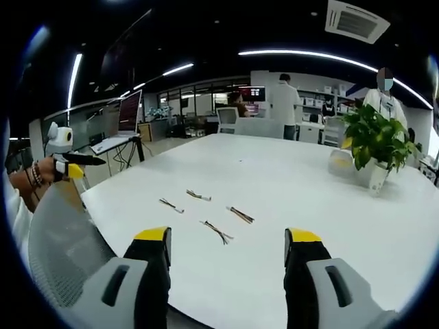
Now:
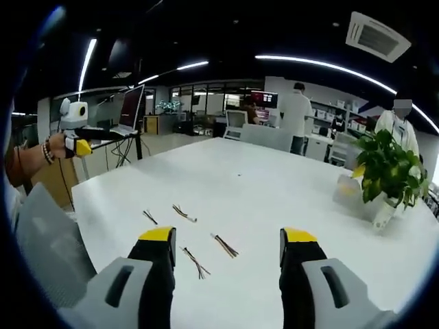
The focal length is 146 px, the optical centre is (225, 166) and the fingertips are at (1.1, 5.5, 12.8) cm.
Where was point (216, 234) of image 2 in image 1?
[231, 206]
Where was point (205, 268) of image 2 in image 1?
[227, 234]
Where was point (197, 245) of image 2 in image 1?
[216, 217]
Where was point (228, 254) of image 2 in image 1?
[244, 221]
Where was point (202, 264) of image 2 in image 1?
[224, 231]
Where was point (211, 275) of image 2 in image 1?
[234, 239]
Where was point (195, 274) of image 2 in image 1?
[219, 241]
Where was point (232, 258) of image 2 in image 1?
[249, 223]
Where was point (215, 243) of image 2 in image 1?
[231, 214]
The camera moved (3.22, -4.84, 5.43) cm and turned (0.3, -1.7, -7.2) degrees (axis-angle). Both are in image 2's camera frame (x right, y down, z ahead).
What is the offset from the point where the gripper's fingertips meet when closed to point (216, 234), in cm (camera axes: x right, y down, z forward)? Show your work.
In image 1: (231, 206)
Lens distortion: too large to triangulate
Estimated depth ~ 31.0 cm
Right of the camera ~ -1.9 cm
Down from the camera ~ 15.6 cm
From the fingertips = (right, down, depth) - fingertips = (-1.9, 15.6, 31.0) - (1.1, 5.5, 12.8) = (-3.0, 10.1, 18.2) cm
Between the fingers? no
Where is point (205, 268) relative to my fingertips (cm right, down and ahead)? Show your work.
In image 1: (227, 234)
Lens distortion: too large to triangulate
Estimated depth ~ 22.4 cm
Right of the camera ~ -3.7 cm
Down from the camera ~ 19.2 cm
From the fingertips = (right, down, depth) - fingertips = (-3.7, 19.2, 22.4) - (1.1, 5.5, 12.8) = (-4.8, 13.7, 9.6) cm
Between the fingers? no
